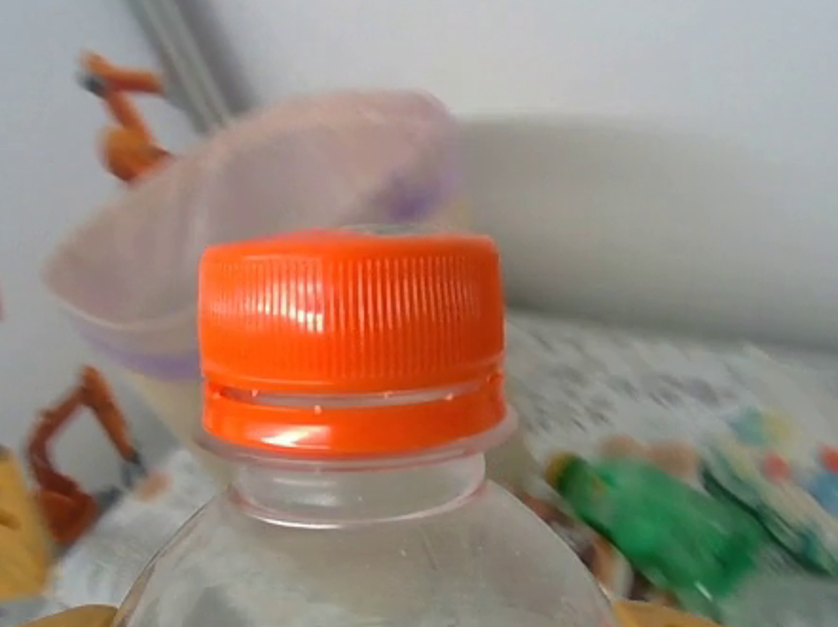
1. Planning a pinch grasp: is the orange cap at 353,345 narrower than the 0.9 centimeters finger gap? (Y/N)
N
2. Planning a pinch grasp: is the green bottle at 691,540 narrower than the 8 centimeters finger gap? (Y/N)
Y
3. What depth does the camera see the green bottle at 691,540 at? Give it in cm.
44.7 centimeters
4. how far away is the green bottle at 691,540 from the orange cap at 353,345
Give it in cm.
44.0 centimeters
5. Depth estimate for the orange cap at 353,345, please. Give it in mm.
70 millimeters
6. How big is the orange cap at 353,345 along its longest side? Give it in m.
0.032 meters
